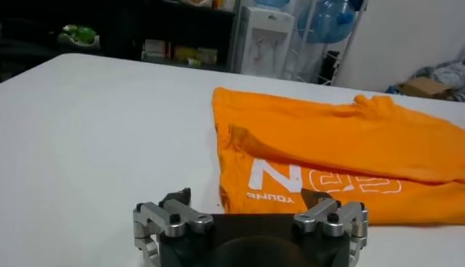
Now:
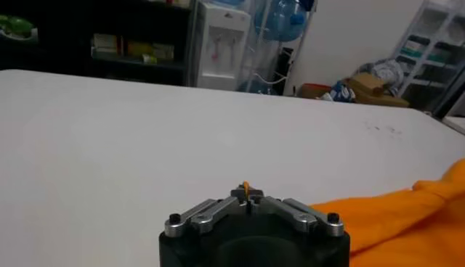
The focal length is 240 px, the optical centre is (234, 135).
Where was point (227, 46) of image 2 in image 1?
[269, 48]
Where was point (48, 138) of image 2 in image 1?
[96, 105]
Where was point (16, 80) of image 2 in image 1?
[75, 61]
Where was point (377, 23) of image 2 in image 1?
[439, 22]
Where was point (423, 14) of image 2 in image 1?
out of view
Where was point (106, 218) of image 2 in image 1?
[143, 176]
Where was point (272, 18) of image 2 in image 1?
[317, 19]
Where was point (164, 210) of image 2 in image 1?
[202, 175]
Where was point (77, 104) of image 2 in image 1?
[125, 81]
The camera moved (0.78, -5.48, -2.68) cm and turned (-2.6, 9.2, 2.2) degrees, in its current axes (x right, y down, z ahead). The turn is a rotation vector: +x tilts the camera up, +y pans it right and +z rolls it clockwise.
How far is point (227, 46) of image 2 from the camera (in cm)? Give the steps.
Same point in image 1: (269, 48)
Lens distortion: small
Without the rotation = (269, 48) rotated by (2.6, -9.2, -2.2) degrees = (227, 36)
Disparity in y = 36 - 46 = -10 px
Pixels from centre = 36 - 135 = -99 px
Depth = (focal length · move down - pixels from centre · move ahead) / disparity = (240 · (-5.48) - (-99) · (-2.68)) / (-10) = (-1315.2 - 265.32) / (-10) = -1580.52 / (-10) = 158.1 cm
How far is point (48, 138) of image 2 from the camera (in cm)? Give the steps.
Same point in image 1: (96, 105)
Lens distortion: small
Without the rotation = (96, 105) rotated by (2.6, -9.2, -2.2) degrees = (36, 96)
Disparity in y = 96 - 138 = -42 px
Pixels from centre = 96 - 135 = -39 px
Depth = (focal length · move down - pixels from centre · move ahead) / disparity = (240 · (-5.48) - (-39) · (-2.68)) / (-42) = (-1315.2 - 104.52) / (-42) = -1419.72 / (-42) = 33.8 cm
